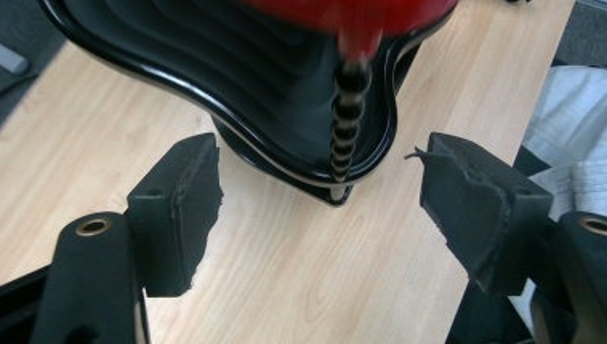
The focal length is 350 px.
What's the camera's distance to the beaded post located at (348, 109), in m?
About 0.17 meters.
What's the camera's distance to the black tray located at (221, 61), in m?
About 0.25 meters.
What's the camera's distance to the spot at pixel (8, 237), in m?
About 0.41 meters.
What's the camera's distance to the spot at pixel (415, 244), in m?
About 0.38 meters.
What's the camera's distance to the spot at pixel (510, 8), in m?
About 0.44 meters.
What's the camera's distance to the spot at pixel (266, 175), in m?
About 0.41 meters.
